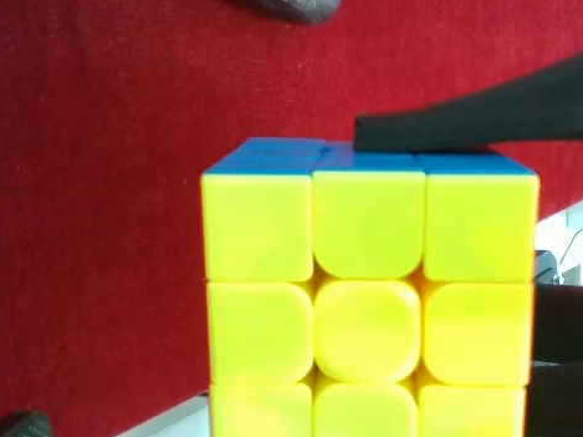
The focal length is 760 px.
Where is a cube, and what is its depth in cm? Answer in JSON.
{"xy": [259, 320], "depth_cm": 11.2}
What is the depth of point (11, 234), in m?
0.34
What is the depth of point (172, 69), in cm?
39.9
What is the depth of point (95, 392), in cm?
38.3
